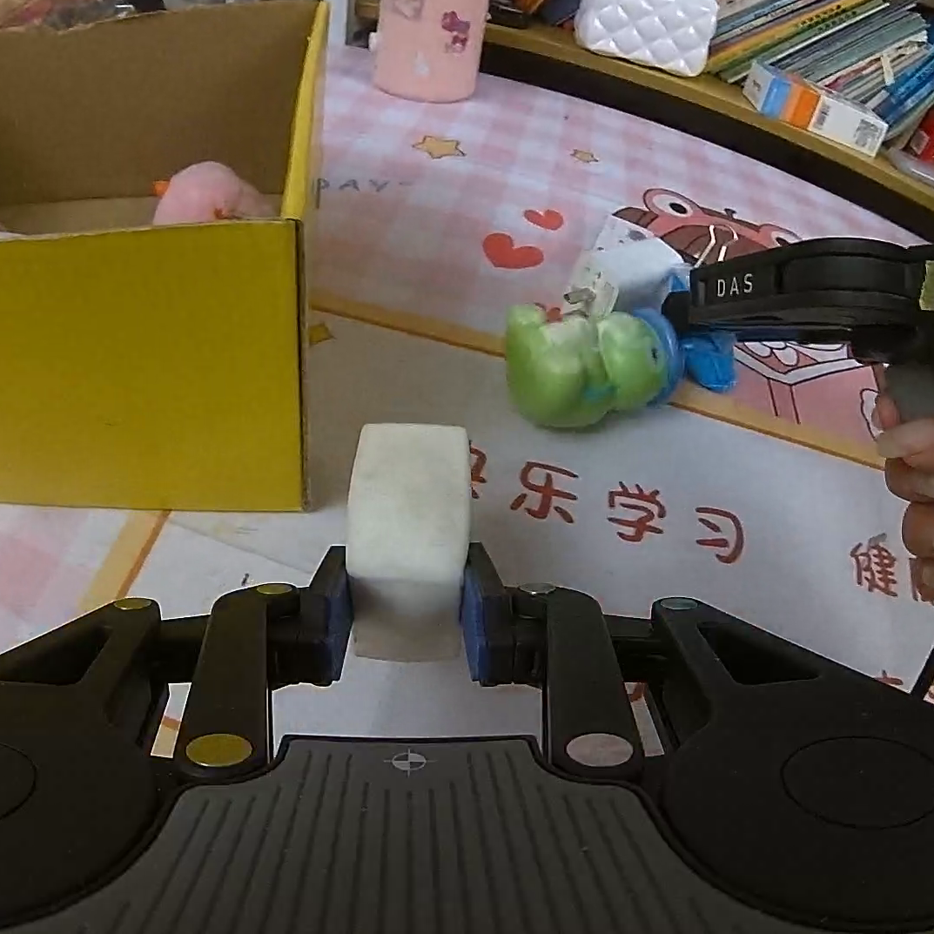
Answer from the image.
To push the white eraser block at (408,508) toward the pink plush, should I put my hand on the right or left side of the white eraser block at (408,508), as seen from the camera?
Right
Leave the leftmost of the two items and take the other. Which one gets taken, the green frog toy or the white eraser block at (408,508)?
The green frog toy
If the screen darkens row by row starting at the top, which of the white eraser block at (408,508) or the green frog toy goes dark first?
The green frog toy
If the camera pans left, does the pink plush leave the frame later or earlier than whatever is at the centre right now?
Later
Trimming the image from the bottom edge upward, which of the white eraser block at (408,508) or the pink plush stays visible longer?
The pink plush
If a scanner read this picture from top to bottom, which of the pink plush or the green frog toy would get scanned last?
The green frog toy
